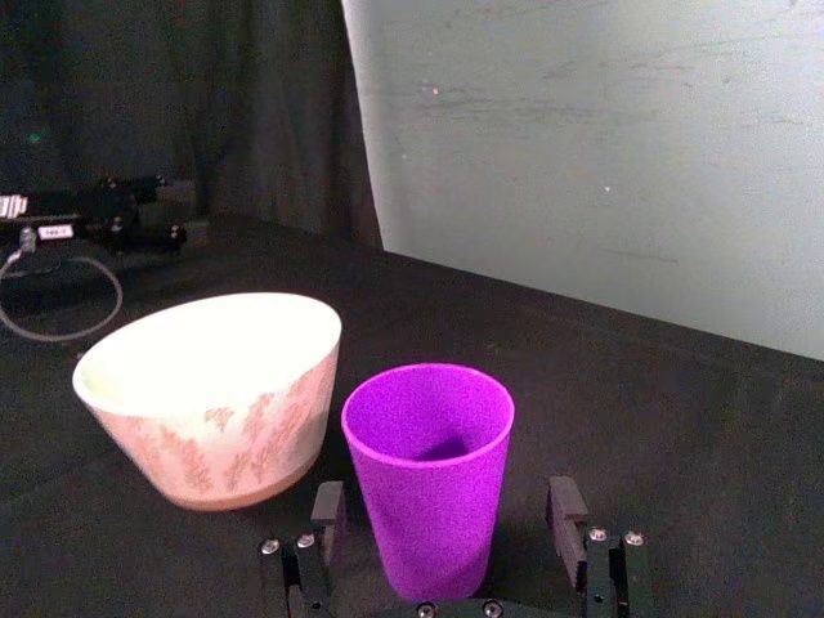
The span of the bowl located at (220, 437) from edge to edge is 0.106m.
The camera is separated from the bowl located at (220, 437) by 0.218m.
